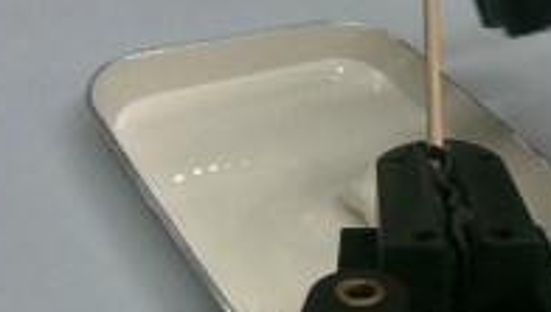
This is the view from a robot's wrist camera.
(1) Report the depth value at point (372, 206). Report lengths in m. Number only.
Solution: 0.232
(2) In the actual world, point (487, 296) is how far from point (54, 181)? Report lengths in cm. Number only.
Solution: 18.4
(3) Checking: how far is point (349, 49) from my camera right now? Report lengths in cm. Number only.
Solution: 30.7
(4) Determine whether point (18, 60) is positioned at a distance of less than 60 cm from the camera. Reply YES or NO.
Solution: YES.
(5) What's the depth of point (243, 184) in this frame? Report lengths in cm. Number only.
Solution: 23.4
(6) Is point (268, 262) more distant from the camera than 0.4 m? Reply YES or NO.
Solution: NO.
